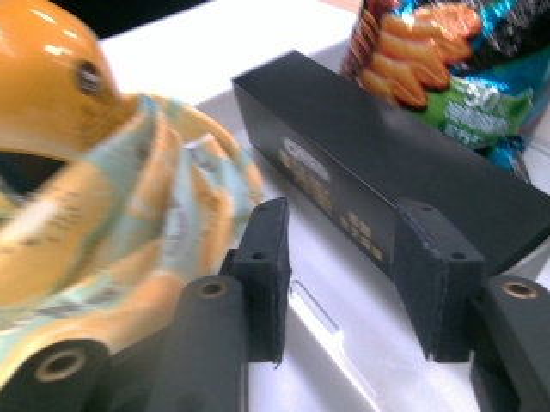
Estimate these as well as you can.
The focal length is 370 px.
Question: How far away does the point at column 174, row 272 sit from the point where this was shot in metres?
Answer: Maybe 0.119 m.

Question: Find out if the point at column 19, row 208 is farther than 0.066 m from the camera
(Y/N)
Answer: Y

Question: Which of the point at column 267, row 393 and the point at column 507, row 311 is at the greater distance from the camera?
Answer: The point at column 267, row 393, by depth.

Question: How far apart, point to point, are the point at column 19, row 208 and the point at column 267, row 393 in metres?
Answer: Estimated: 0.113 m.

